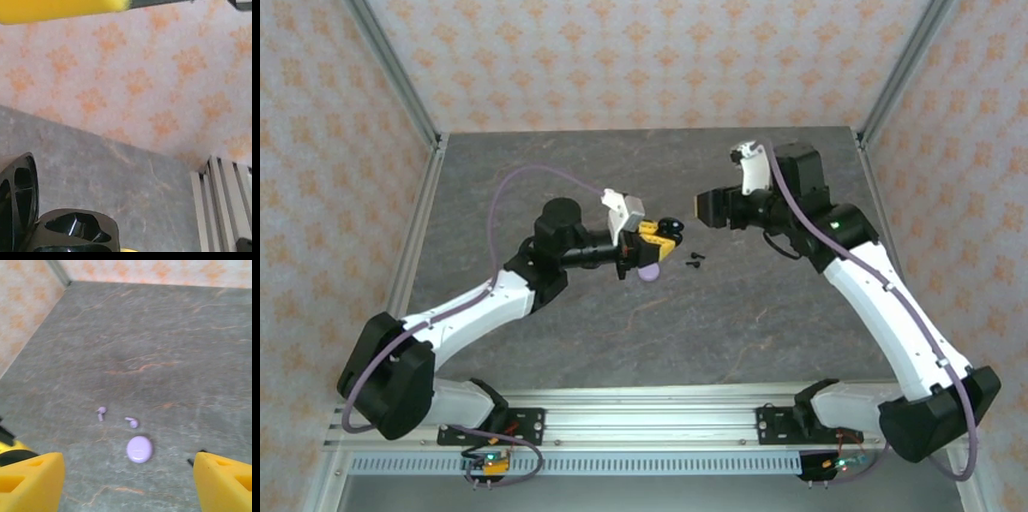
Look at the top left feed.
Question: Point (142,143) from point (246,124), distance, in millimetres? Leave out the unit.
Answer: 185

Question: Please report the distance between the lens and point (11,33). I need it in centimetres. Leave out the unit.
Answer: 66.1

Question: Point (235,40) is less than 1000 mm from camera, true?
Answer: Yes.

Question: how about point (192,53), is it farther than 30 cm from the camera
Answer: Yes.

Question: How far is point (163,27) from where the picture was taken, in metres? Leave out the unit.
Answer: 0.641

